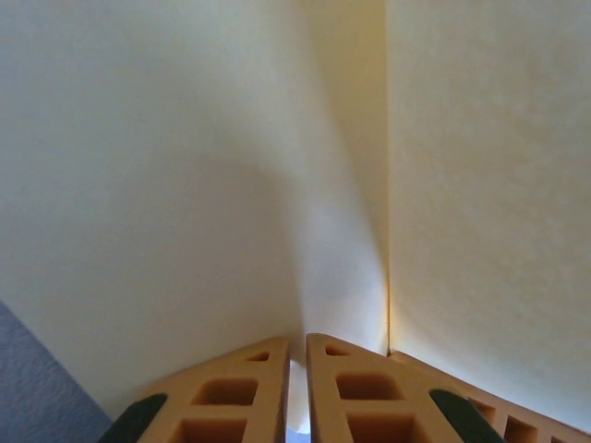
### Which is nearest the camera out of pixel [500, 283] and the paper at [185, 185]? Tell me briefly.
The paper at [185, 185] is in front.

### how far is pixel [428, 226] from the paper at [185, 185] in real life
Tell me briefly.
About 0.071 m, straight-line.

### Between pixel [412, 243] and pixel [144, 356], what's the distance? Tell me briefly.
It's about 0.077 m.

